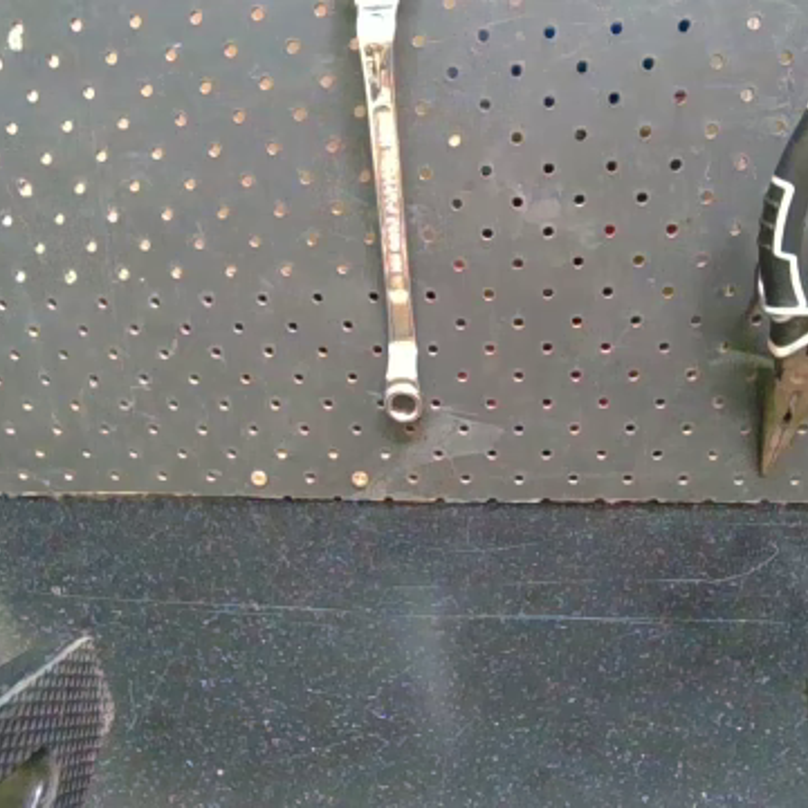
Projected onto the approach axis, the distance from the fingertips to the black perforated pegboard at (77,167) comes to 25.5 centimetres.
Measured against the claw, the black perforated pegboard at (77,167) lies left.
Measured in the wrist cam image, the black perforated pegboard at (77,167)'s vertical distance from the end effector's aim line is 2.5 centimetres up.
